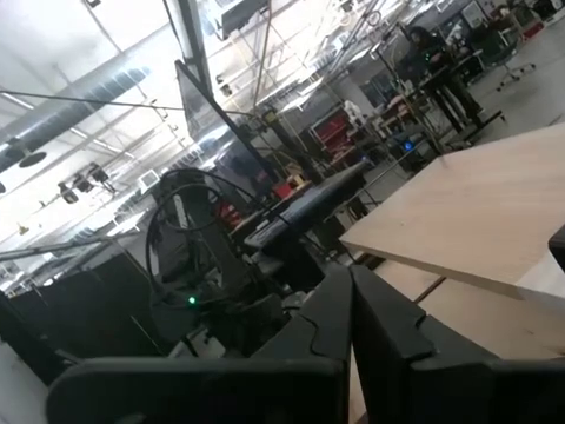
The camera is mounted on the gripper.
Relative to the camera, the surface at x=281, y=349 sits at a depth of 60 mm.
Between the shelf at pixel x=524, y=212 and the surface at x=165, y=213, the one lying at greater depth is the surface at x=165, y=213.
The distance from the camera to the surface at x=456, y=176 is 403 mm.
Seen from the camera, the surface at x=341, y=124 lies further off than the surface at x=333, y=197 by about 3299 mm.
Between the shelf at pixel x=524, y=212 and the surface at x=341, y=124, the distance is 4469 mm.
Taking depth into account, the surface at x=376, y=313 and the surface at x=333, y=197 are 1182 mm apart.
